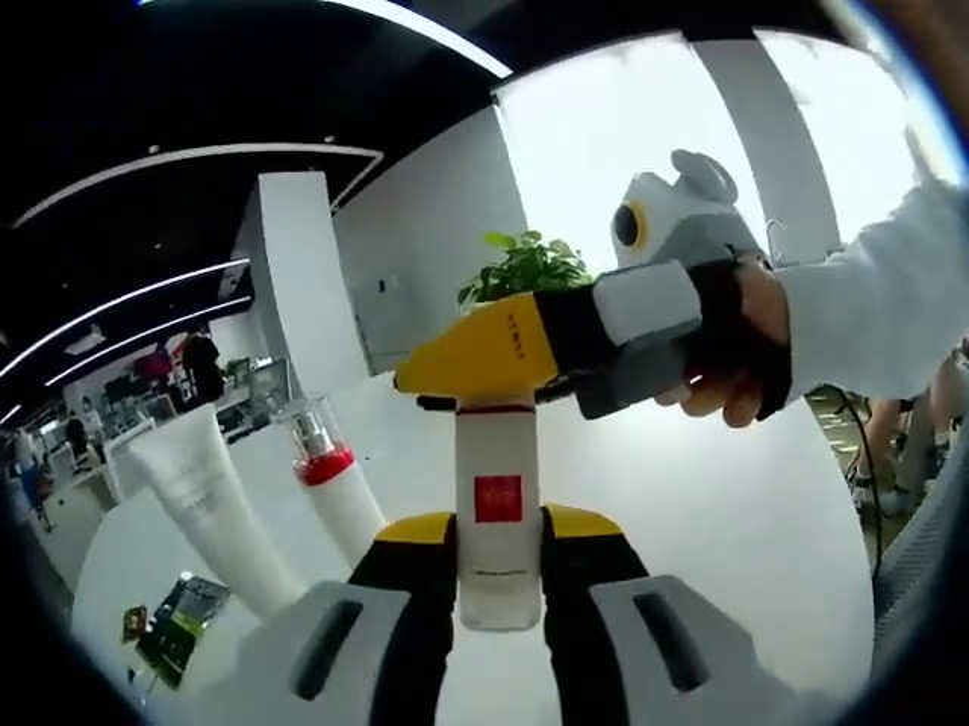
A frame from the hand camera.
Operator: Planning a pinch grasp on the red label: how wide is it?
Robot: 0.6 inches.
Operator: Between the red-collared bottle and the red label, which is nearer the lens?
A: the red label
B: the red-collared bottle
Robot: A
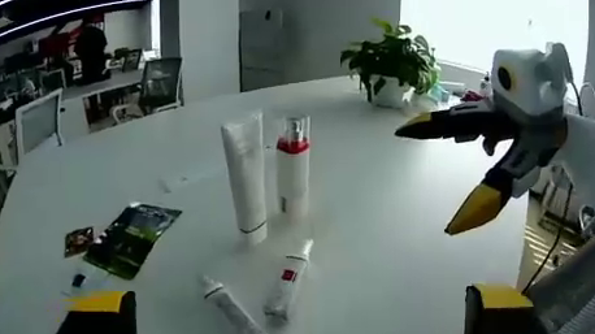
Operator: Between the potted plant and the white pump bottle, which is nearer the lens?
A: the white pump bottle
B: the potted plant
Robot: A
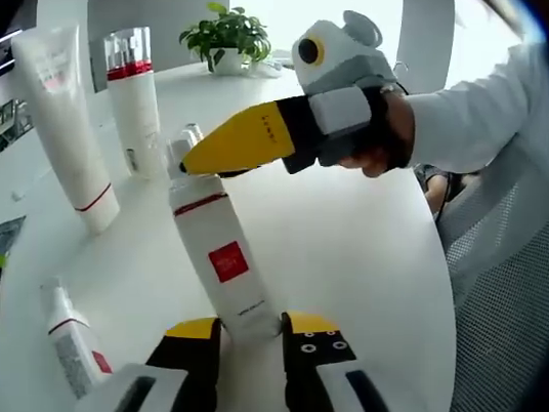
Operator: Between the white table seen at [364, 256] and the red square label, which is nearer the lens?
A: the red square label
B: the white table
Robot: A
